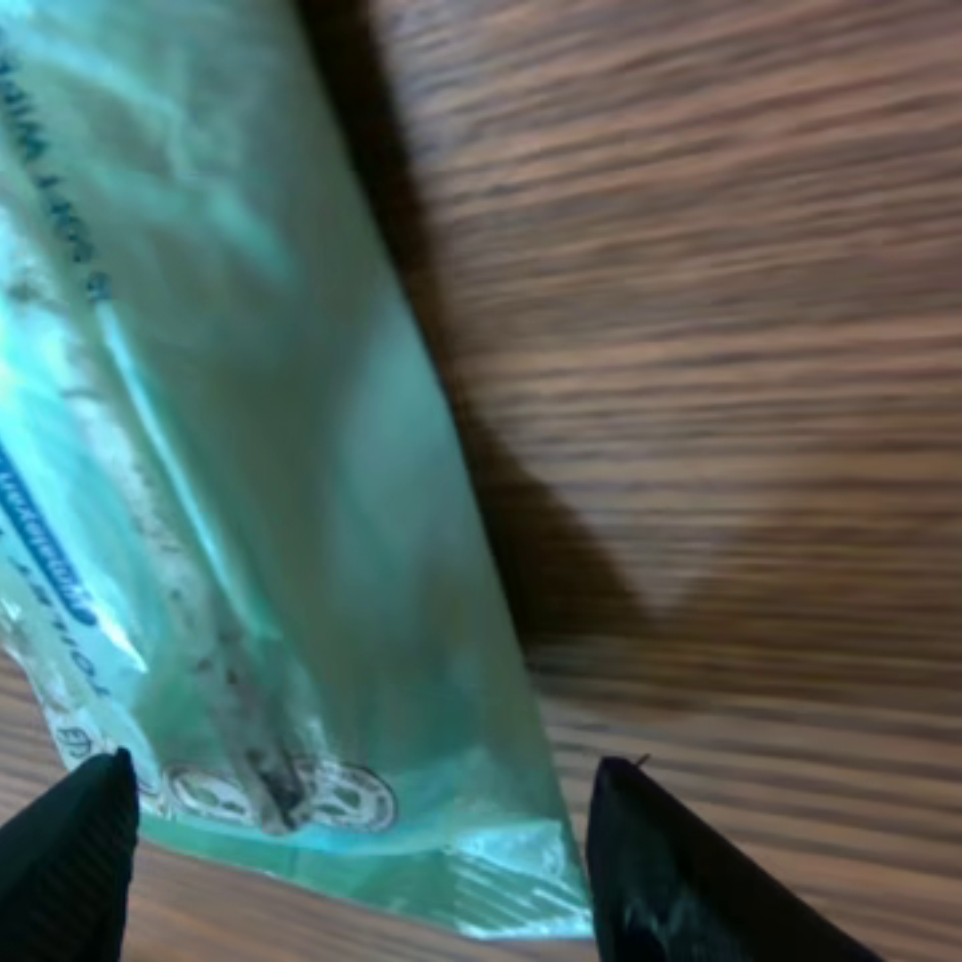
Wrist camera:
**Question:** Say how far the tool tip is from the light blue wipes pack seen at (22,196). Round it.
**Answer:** approx. 3 in

